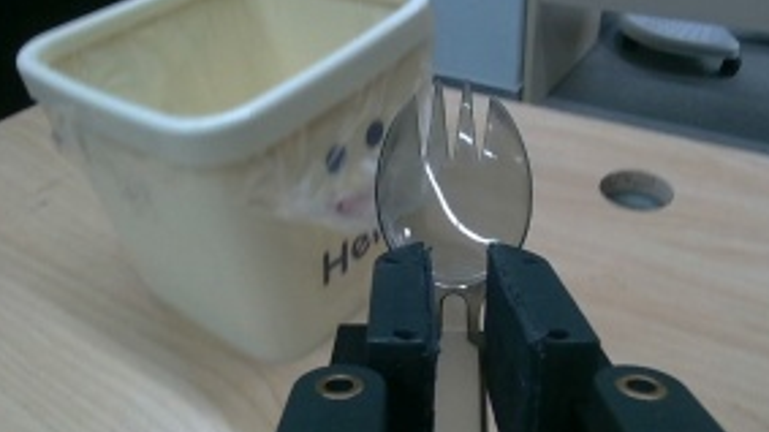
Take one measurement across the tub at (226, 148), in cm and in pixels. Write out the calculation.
True span: about 19.0 cm
Edge pixels: (113, 223), (431, 64)
Span in pixels = sqrt((431 - 113)^2 + (223 - 64)^2) = 356 px
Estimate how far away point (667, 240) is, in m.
0.37
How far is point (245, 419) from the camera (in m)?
0.29
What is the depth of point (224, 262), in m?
0.27
